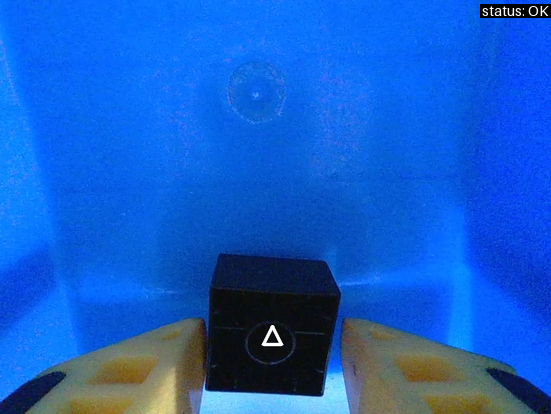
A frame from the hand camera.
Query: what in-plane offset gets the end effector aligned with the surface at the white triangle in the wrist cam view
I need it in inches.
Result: I'd say 0.0 inches to the left and 0.2 inches up.
